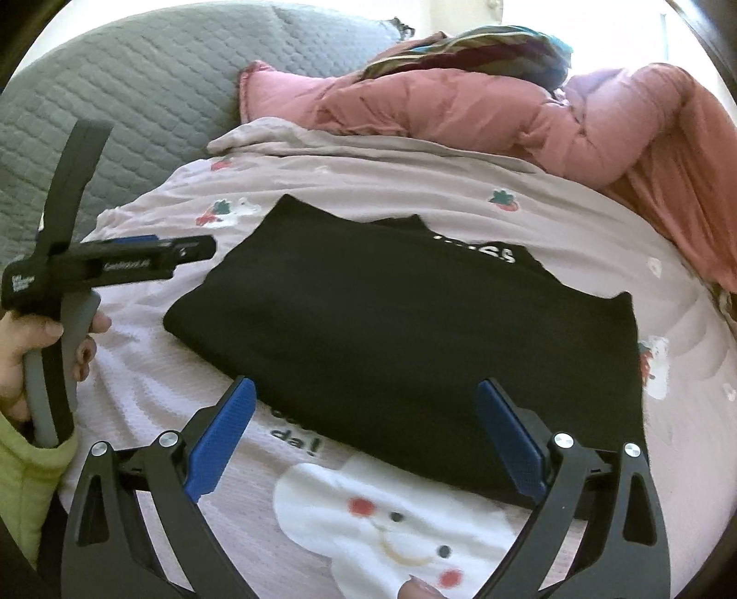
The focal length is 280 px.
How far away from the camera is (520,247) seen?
28.3 centimetres

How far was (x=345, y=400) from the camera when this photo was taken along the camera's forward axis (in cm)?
15.7

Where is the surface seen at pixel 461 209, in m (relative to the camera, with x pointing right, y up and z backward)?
(0.127, 0.124, -0.346)

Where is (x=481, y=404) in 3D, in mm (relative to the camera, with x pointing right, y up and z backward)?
(47, -42, -104)

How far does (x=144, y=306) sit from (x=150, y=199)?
1.118 feet

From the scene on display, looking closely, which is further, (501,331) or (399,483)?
(501,331)

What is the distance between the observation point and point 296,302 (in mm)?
208

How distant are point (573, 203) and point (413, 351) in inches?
16.23

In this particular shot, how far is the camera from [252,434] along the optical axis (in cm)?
14.7

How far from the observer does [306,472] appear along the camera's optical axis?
13.4 cm

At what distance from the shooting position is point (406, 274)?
0.245m

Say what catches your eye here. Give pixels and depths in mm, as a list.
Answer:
- folded black garment (406,332): 196 mm

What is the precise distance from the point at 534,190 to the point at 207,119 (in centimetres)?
81.5

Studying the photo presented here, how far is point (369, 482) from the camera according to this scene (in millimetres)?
134

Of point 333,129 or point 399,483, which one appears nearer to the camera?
point 399,483

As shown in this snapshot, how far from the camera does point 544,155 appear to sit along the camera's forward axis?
0.374 meters

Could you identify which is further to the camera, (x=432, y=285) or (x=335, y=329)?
(x=432, y=285)

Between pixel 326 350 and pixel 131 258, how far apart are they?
0.434 ft
